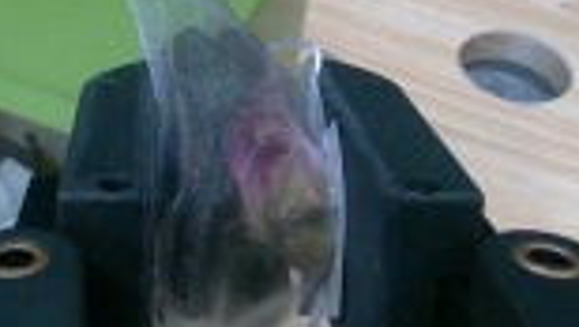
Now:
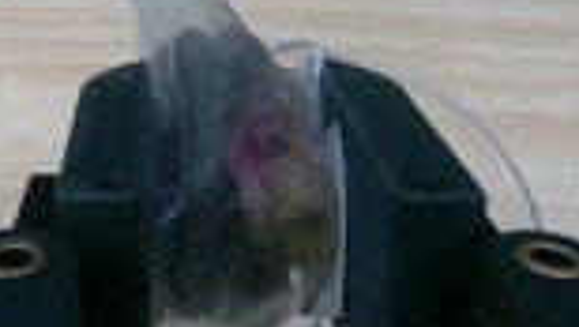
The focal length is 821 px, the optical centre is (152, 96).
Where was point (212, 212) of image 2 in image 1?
moved
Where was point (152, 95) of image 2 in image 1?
on the gripper
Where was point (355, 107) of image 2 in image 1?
on the gripper
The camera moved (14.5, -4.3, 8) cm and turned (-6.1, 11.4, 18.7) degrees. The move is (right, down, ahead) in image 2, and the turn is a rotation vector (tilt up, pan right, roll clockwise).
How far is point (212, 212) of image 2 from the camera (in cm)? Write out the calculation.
In image 1: it moved, so can't triangulate
Estimated depth ≈ 8.8 cm
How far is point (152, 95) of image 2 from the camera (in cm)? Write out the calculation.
In image 1: it moves with the camera, so can't triangulate
Estimated depth ≈ 9.7 cm
